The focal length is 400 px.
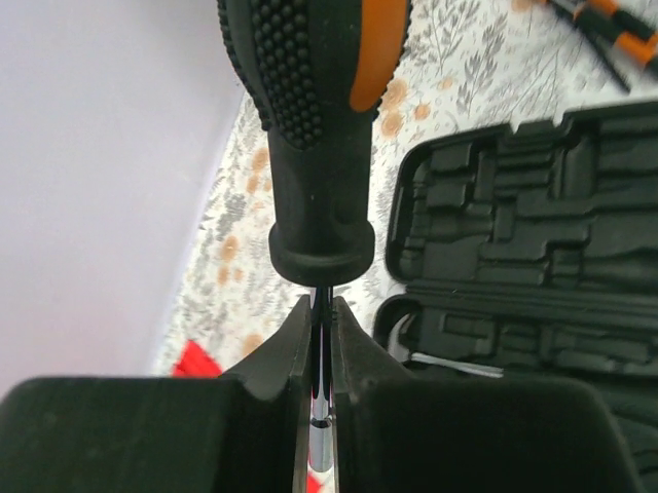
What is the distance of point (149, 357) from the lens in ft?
2.25

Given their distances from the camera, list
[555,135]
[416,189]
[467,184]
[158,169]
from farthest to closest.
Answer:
[158,169] > [416,189] > [467,184] > [555,135]

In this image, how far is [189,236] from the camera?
2.289 ft

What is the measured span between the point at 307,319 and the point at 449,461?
8.6 centimetres

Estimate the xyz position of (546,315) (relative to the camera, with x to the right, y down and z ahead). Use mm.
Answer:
(154, 46, 285)

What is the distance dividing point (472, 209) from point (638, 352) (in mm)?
162

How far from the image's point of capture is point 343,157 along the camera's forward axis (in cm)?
6.9

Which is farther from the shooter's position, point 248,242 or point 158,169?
point 158,169

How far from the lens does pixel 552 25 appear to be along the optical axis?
1.207ft

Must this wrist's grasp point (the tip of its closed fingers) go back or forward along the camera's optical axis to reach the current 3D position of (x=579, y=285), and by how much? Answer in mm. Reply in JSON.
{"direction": "forward", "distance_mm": 138}

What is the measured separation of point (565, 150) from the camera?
0.32 m

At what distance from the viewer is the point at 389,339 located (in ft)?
1.22

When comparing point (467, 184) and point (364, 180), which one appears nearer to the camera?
point (364, 180)

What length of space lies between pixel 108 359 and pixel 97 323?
0.222 feet

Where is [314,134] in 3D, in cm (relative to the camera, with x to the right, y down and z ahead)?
(-0.3, -1.9, 6.6)

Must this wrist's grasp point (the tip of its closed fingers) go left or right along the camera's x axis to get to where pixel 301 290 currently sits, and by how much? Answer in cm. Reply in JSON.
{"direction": "left", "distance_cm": 3.3}

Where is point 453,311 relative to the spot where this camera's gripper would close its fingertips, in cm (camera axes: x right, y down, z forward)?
(10.6, 3.2, 18.6)

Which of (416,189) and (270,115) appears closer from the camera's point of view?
(270,115)

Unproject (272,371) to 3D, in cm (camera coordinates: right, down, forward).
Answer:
(-1.2, 2.4, 7.9)

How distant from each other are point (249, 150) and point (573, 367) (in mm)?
540

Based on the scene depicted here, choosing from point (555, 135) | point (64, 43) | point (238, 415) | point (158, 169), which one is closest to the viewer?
point (238, 415)

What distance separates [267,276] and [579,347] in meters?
0.37

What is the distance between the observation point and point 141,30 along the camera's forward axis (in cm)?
58.0

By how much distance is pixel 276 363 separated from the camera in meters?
0.08

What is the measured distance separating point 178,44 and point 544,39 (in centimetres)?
52.3

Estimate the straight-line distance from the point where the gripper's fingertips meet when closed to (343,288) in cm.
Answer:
30.4

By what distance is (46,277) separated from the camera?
55.6 cm
